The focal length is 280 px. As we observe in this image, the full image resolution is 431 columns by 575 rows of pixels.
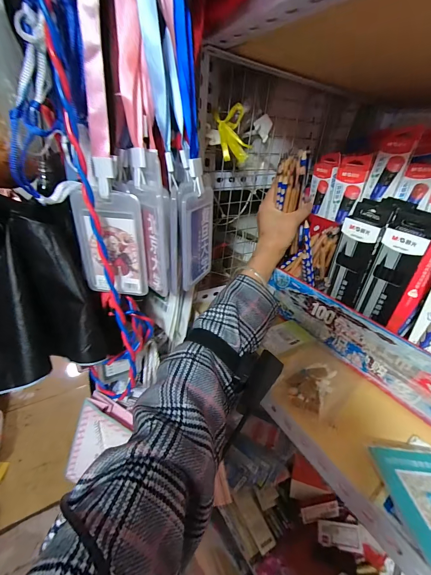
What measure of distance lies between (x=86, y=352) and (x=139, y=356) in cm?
19.0

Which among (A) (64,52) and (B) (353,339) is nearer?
(A) (64,52)

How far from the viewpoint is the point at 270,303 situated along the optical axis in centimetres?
37.1

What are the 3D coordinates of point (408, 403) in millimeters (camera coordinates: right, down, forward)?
(248, 149, 360)

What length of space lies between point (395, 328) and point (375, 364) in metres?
0.057

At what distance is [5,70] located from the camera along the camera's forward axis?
29.0 centimetres

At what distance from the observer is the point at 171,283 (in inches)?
11.81

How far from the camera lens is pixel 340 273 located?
40.0 centimetres

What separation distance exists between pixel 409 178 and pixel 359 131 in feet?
0.670

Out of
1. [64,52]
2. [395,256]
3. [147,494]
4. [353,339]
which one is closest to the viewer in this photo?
[147,494]

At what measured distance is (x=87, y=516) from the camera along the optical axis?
6.75 inches

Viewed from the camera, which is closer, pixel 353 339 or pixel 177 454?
pixel 177 454

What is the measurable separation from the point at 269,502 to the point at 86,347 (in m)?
0.496

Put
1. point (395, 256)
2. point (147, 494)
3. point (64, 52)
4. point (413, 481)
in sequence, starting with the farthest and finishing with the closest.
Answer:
point (395, 256) > point (413, 481) > point (64, 52) > point (147, 494)

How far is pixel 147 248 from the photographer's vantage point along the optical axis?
0.291 metres

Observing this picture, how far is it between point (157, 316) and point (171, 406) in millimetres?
235

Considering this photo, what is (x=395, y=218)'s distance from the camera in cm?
35.1

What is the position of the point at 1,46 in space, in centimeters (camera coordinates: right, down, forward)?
(-22.0, -24.8, 28.8)

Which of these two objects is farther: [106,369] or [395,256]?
[106,369]

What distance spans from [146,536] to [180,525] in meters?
0.024

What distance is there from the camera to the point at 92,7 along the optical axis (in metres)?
0.203

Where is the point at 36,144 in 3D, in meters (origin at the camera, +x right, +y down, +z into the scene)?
(-0.159, -0.127, 0.250)

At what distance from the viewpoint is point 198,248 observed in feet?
1.102
